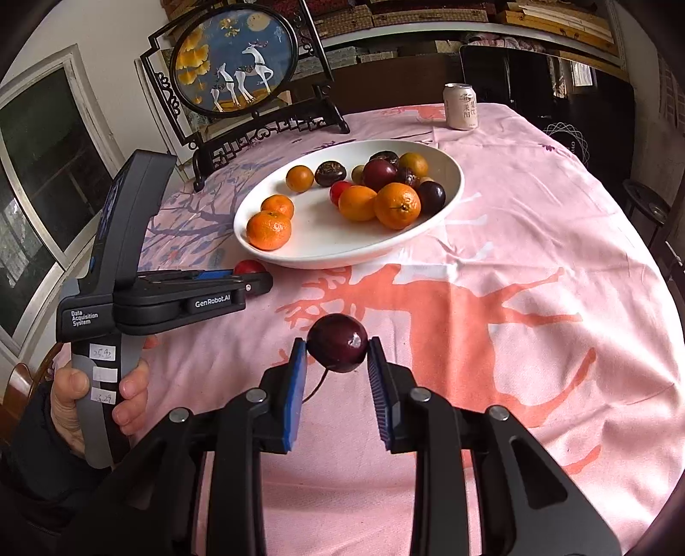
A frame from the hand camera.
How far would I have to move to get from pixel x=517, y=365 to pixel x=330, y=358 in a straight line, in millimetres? About 115 millimetres.
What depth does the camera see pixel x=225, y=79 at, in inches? About 17.1 inches.
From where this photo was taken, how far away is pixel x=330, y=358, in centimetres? About 11.5 centimetres.
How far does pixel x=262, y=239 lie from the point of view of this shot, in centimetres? About 23.7 centimetres.
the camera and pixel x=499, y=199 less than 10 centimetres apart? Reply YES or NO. NO.
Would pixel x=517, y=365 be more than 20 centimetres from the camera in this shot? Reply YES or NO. NO.
